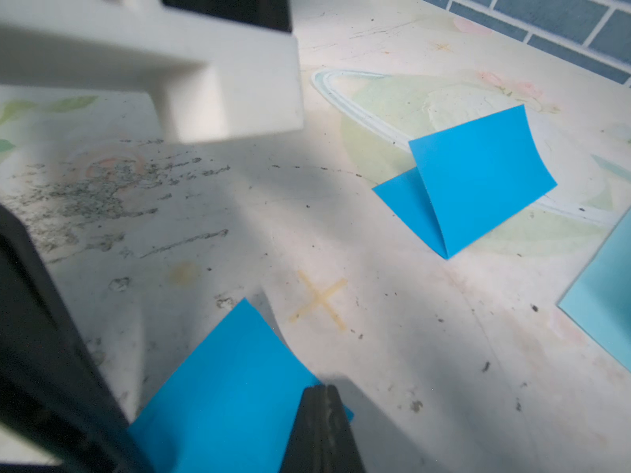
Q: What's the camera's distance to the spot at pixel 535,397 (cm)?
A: 10.8 centimeters.
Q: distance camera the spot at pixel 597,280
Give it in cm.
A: 14.4 centimeters.
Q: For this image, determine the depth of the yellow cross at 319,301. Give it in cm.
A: 12.2 centimeters.
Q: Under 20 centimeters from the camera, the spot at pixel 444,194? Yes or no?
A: Yes.
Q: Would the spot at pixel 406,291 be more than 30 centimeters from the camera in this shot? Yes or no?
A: No.
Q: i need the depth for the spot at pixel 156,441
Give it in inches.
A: 3.3 inches.
